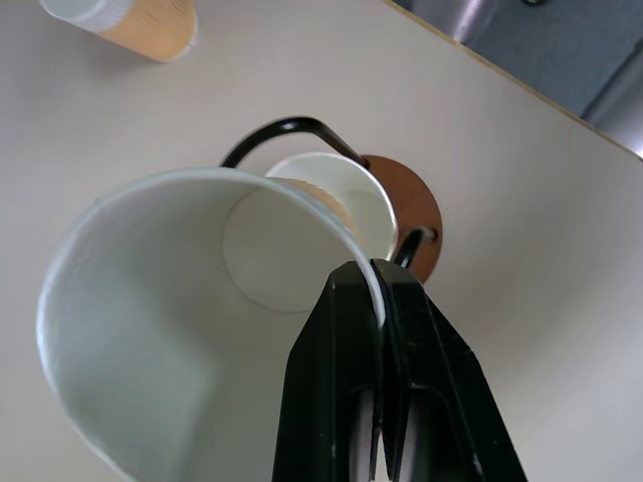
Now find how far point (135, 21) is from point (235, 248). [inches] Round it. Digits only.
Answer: 8
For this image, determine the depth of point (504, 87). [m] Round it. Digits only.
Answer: 0.26
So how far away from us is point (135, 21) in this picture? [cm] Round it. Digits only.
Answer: 27
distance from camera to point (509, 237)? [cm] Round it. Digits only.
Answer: 27
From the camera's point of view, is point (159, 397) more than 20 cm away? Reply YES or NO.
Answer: NO.
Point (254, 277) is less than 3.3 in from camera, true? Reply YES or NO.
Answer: NO.
